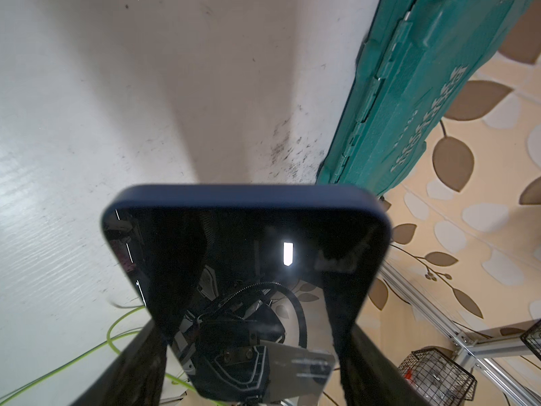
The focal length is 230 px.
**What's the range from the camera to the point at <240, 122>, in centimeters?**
That's 16 cm.

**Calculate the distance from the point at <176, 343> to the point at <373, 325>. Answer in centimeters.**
Somewhere around 82 cm.

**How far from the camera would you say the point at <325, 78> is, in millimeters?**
About 196 mm.

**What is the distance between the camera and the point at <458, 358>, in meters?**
0.69 m from the camera.

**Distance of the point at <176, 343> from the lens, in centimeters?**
Roughly 8 cm.

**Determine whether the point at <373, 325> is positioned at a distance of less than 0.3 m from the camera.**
No

